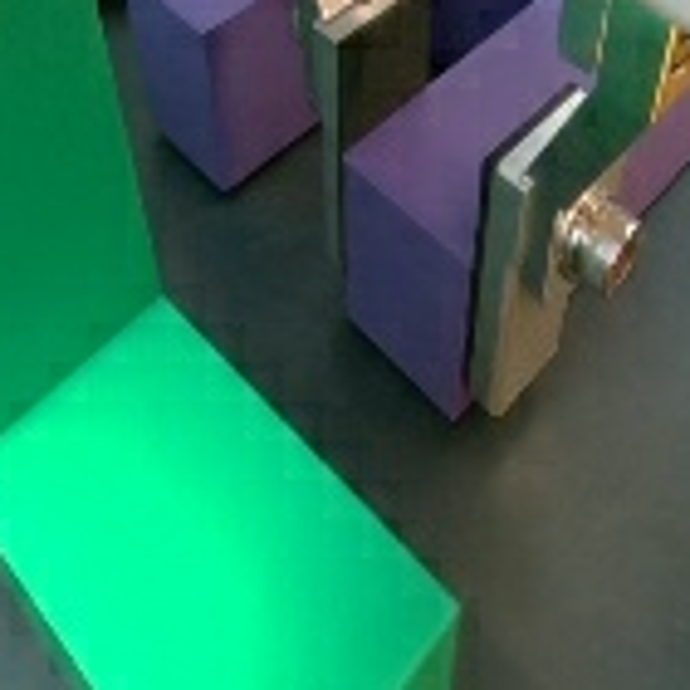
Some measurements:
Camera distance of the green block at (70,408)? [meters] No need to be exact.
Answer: 0.09 m.
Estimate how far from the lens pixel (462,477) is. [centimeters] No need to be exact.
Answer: 14 cm.
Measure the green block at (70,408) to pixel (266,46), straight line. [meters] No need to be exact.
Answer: 0.11 m.
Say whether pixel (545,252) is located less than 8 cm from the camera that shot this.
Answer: No.
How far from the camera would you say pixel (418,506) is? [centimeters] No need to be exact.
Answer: 14 cm.
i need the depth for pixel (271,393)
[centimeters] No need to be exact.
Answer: 15 cm.
